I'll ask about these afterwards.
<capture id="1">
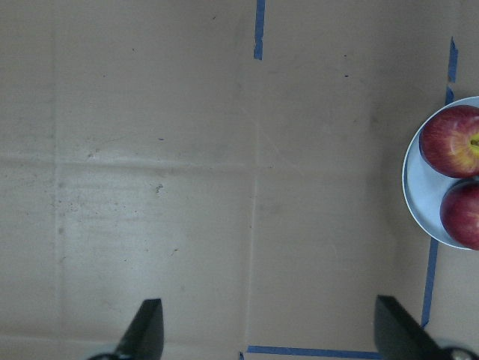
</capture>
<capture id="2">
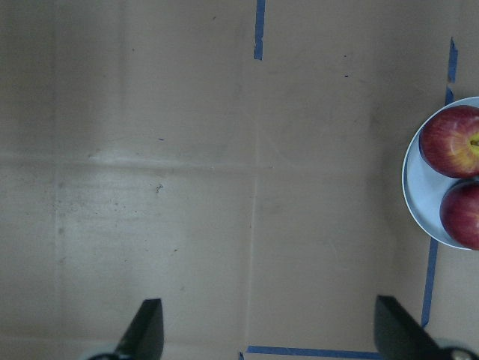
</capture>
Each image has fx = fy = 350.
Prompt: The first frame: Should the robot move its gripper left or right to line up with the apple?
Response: right

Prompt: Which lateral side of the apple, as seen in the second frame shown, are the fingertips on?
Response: left

